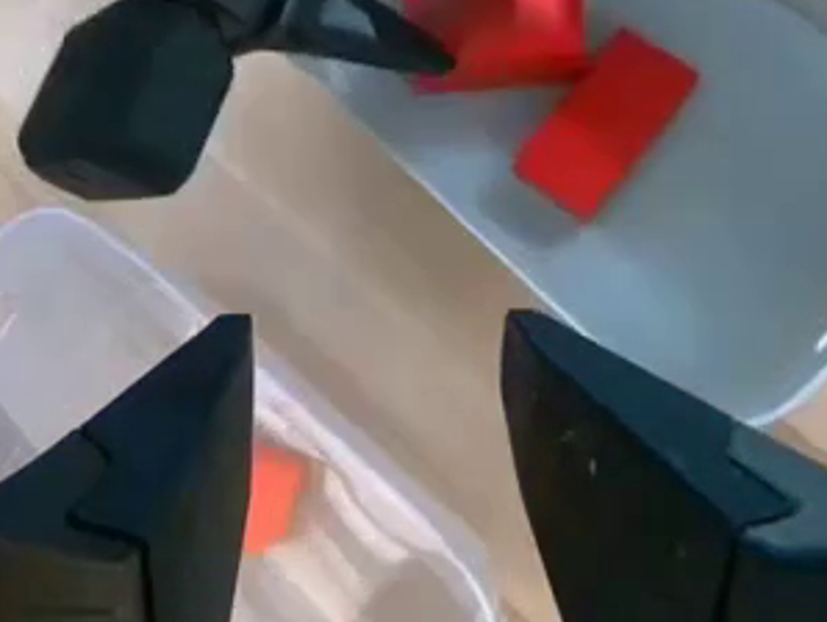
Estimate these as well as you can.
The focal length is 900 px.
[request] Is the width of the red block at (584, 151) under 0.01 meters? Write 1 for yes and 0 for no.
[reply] 0
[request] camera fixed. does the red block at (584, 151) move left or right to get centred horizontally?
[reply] left
